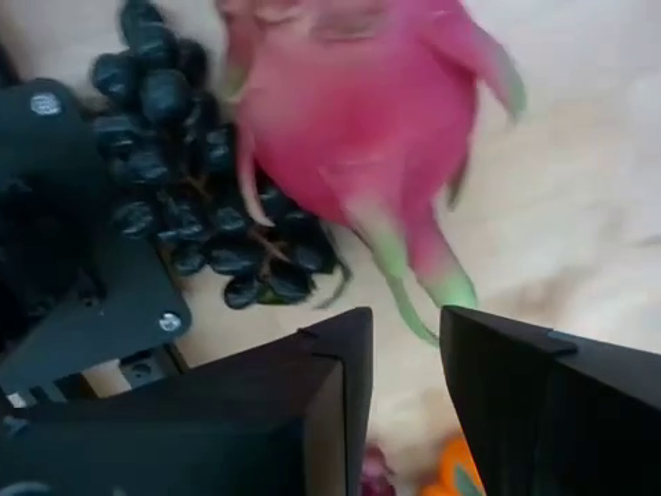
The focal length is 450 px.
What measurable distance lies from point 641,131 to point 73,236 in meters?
0.288

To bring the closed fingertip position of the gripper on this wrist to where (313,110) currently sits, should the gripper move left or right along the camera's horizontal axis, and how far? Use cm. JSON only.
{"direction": "left", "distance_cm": 2.2}

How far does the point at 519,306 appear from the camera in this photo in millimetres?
273

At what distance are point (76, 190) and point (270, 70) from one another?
0.116m

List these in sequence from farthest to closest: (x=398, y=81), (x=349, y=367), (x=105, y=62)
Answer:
(x=105, y=62), (x=398, y=81), (x=349, y=367)

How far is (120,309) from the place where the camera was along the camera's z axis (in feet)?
0.717

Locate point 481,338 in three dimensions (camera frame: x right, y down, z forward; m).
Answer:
(0.029, 0.017, 0.084)

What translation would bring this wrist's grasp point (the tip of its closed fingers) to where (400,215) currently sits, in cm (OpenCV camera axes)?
(0.6, -3.1, 4.0)

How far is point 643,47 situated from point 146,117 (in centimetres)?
23.6

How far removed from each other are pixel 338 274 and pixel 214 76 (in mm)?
119

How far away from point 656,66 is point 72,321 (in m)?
0.316

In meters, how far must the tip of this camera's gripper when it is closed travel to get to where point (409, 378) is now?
0.196

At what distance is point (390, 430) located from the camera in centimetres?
30.7

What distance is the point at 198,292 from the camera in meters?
0.251

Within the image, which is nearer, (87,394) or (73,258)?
(73,258)

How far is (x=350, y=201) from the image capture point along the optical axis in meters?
0.143

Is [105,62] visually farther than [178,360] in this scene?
No

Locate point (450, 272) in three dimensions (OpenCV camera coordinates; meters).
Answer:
(0.051, 0.010, 0.184)

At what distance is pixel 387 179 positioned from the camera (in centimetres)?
13.8

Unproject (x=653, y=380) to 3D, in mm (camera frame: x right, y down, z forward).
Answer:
(36, 15, 47)

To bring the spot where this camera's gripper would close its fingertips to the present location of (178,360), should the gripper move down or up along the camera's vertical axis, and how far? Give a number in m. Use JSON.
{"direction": "down", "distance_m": 0.044}

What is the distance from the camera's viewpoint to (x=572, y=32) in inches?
8.18

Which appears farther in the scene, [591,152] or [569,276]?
[569,276]

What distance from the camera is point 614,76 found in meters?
0.218

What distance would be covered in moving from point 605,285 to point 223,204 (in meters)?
0.238

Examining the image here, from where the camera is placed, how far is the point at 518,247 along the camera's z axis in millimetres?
255

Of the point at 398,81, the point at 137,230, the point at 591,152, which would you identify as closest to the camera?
the point at 398,81
